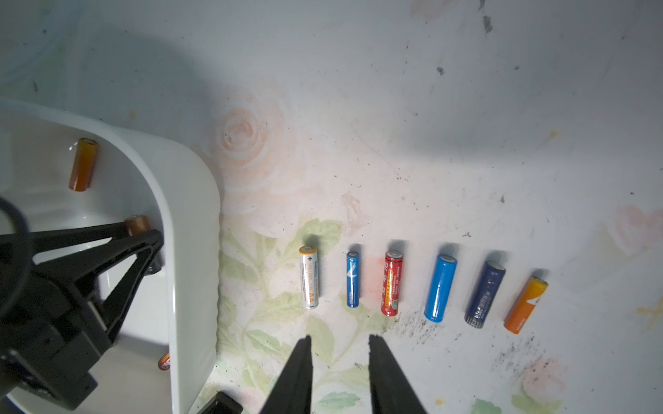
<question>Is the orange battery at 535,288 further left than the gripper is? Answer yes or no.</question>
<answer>No</answer>
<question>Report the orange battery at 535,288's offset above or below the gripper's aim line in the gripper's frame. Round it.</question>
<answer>3 centimeters down</answer>
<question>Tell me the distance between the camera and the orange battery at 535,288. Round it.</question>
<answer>17 centimeters</answer>
